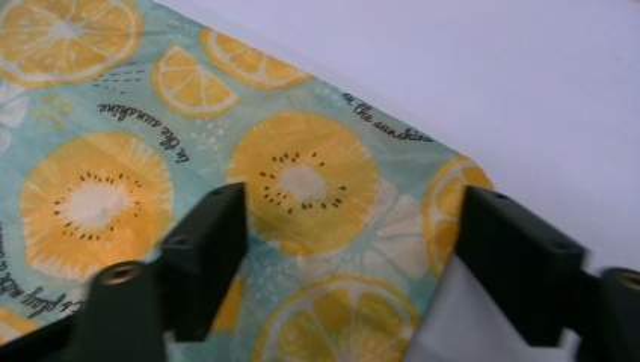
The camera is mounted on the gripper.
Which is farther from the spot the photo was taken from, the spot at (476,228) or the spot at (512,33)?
spot at (512,33)
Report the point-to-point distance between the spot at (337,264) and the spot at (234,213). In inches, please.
1.3
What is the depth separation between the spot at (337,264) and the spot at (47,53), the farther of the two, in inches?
1.6
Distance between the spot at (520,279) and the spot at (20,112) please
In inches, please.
6.3
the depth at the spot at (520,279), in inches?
2.8
